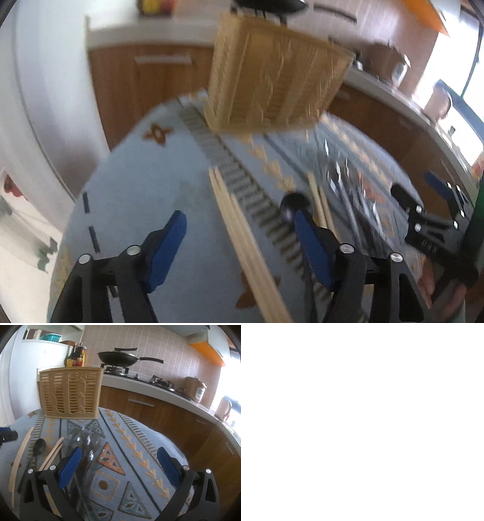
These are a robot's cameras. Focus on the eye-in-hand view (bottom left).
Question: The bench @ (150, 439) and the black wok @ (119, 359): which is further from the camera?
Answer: the black wok

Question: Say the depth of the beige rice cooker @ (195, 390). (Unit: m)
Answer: approx. 0.676 m

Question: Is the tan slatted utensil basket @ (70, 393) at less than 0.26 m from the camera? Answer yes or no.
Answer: yes

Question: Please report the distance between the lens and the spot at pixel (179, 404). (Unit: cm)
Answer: approx. 43.9 cm

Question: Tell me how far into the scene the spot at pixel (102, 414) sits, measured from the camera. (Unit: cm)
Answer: approx. 29.9 cm

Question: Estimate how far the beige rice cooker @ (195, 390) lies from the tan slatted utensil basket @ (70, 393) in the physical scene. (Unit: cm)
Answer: approx. 105.4 cm

